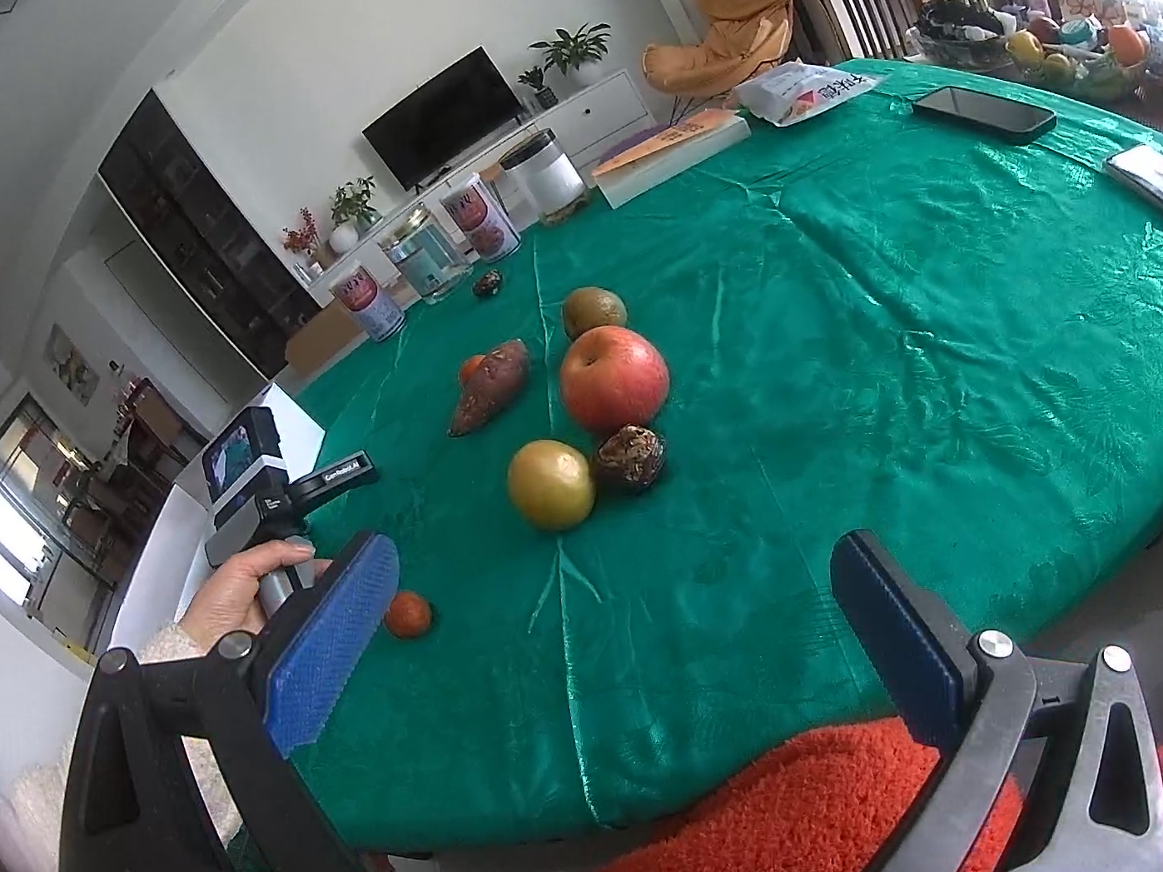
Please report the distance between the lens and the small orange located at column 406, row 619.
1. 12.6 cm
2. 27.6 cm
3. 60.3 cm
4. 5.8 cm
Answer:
2. 27.6 cm
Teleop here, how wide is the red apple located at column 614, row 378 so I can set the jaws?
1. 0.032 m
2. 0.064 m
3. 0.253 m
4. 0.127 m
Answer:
2. 0.064 m
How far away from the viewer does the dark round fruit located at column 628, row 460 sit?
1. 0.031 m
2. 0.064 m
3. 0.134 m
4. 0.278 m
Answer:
4. 0.278 m
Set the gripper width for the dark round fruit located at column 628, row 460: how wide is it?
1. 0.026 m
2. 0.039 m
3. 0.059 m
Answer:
2. 0.039 m
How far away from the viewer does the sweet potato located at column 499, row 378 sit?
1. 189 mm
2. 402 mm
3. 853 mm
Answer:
2. 402 mm
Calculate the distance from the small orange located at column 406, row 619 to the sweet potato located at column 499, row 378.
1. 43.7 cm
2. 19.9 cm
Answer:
2. 19.9 cm
